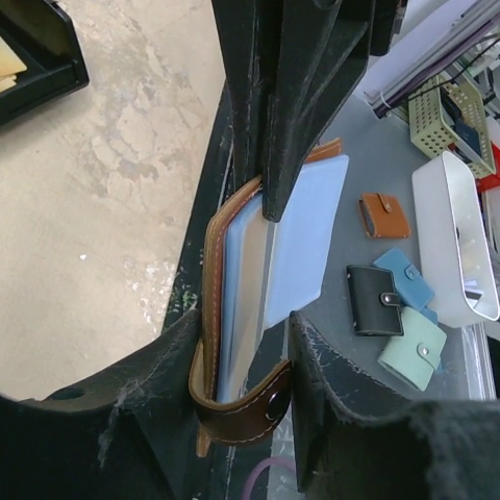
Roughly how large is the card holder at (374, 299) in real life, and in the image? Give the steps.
Physical size ≈ 10.7 cm
Edge pixels: (371, 266), (378, 336)
Size in pixels = √((378 − 371)² + (336 − 266)²) = 70 px
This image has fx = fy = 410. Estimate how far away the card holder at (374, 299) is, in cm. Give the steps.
Distance from the camera = focal length × physical size ÷ size in pixels = 410 × 10.7 ÷ 70 = 62.7 cm
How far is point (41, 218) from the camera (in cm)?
39.3
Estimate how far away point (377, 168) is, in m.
0.78
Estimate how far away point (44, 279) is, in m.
0.38
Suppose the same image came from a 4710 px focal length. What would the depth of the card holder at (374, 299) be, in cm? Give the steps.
Distance from the camera = focal length × physical size ÷ size in pixels = 4710 × 10.7 ÷ 70 = 720.0 cm
